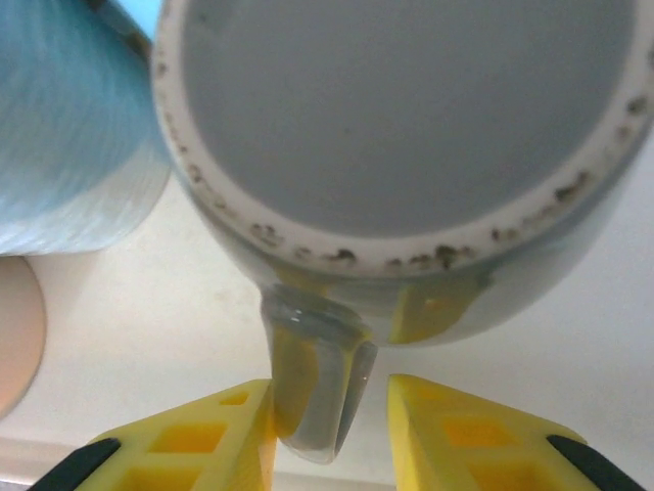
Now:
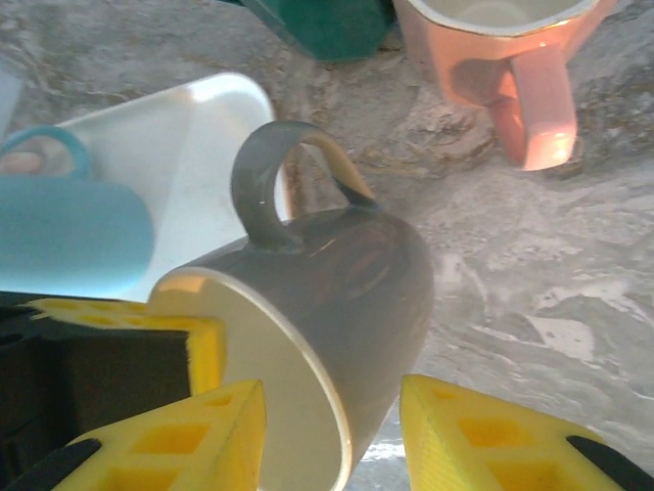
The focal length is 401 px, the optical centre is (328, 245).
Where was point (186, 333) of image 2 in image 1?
moved
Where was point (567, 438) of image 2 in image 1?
on the gripper
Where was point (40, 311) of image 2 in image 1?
moved
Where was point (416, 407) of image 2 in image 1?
on the gripper
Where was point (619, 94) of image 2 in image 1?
out of view
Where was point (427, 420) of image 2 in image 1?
on the gripper
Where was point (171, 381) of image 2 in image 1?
moved
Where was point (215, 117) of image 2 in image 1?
out of view
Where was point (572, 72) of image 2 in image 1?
out of view
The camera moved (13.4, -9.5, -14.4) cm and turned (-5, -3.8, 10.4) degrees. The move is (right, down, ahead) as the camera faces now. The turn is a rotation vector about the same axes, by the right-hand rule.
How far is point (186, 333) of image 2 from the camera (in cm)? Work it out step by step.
Same point in image 1: it moved, so can't triangulate
Depth by eye: about 11.8 cm
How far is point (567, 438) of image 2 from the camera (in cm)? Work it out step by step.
Same point in image 1: it moves with the camera, so can't triangulate
Depth by eye: about 6.2 cm
